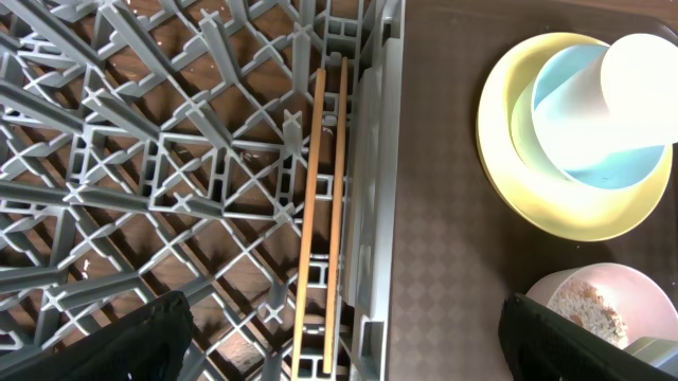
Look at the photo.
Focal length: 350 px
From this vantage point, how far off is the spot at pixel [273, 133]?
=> 27.6 cm
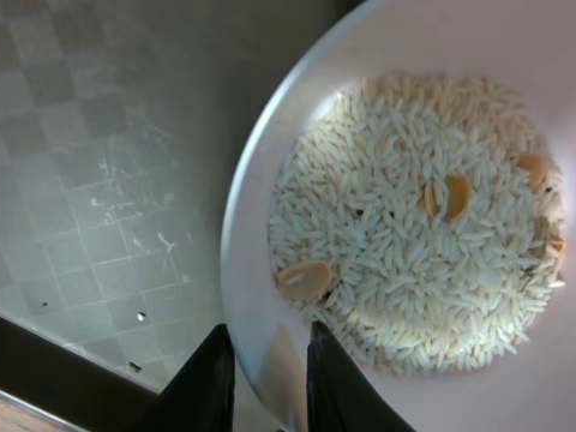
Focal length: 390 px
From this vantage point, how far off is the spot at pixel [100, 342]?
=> 12.7 cm
